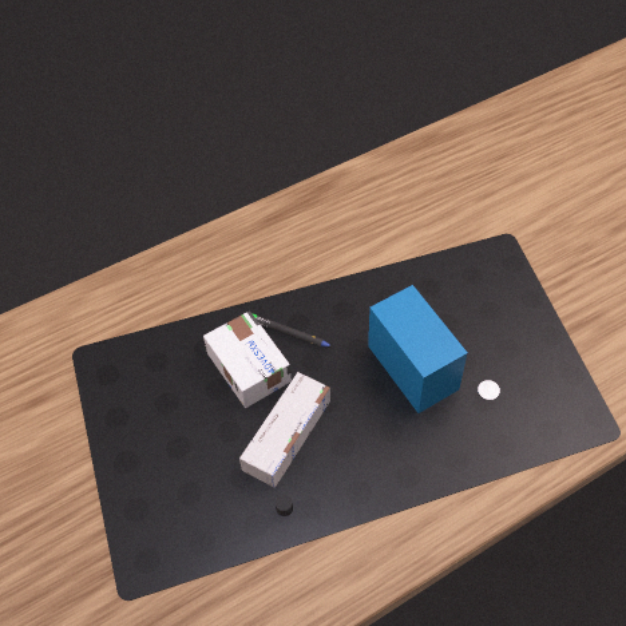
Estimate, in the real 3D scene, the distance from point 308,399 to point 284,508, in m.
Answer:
Roughly 0.119 m.
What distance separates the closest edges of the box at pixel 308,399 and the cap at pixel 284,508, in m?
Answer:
Roughly 0.016 m.
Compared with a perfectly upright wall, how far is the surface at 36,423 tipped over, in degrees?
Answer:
Roughly 90°.
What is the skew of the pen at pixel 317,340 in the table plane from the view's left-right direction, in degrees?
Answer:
Roughly 24°.
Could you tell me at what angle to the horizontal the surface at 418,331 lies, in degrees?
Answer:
Roughly 0°.
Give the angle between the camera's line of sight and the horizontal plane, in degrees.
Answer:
Roughly 57°.
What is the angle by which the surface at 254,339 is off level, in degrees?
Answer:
Roughly 0°.
